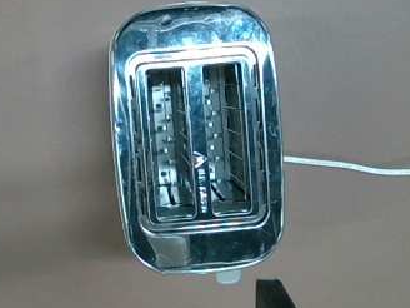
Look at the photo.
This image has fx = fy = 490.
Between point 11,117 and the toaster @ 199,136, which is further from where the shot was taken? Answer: point 11,117
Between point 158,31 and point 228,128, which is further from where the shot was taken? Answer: point 228,128
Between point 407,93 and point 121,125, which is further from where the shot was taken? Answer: point 407,93
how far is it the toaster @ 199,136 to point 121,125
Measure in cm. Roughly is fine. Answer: 7
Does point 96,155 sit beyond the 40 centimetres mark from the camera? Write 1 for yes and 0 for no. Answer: 1
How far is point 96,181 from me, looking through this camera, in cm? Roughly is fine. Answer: 62
